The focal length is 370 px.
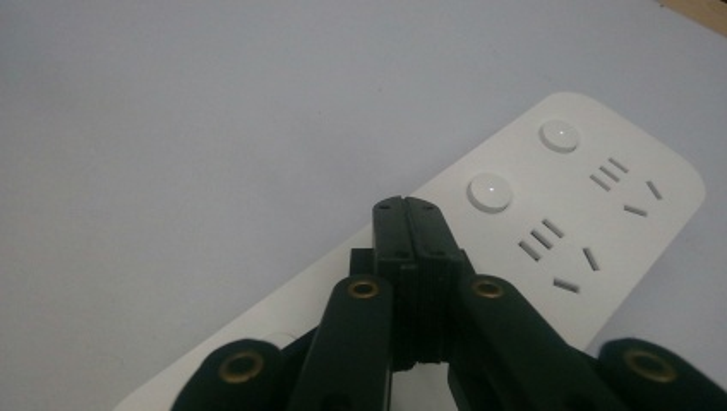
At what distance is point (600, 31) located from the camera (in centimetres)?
24.0

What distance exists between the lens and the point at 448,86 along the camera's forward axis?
0.20m

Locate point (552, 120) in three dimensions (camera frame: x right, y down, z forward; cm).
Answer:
(7.5, -3.3, 14.7)

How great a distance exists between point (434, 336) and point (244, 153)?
129mm

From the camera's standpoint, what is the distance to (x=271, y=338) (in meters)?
0.10

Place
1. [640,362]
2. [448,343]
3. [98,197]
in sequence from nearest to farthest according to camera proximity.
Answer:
1. [640,362]
2. [448,343]
3. [98,197]

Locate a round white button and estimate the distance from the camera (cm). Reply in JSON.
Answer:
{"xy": [489, 192], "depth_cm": 12.6}

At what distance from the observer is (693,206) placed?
0.13 metres

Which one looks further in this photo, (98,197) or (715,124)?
(715,124)

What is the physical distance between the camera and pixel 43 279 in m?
0.14

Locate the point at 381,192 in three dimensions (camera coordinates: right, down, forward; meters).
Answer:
(0.008, -0.005, 0.164)

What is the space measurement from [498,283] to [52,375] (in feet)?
0.46

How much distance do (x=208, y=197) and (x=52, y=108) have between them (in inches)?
3.81

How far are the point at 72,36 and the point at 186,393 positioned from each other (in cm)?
24.0

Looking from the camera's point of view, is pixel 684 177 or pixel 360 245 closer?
pixel 360 245

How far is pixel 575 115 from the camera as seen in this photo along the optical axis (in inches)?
5.93

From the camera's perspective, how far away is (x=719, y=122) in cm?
20.2

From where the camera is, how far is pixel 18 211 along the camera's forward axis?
0.488 ft
